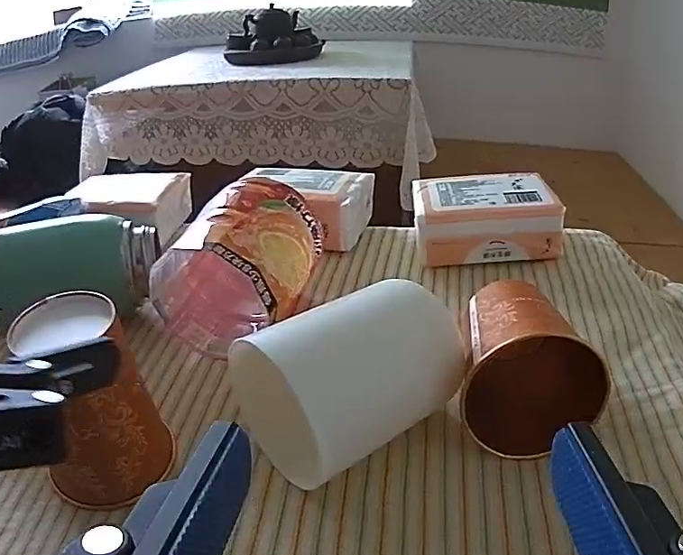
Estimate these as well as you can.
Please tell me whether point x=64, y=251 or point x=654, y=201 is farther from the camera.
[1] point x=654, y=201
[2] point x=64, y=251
1
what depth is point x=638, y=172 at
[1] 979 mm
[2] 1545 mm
2
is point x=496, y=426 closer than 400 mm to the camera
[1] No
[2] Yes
2
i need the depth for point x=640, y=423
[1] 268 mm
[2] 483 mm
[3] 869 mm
1
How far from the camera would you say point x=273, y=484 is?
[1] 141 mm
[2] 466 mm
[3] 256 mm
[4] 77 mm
3
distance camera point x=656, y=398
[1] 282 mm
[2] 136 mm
1
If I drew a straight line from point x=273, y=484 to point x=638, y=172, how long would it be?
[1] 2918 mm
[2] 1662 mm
2
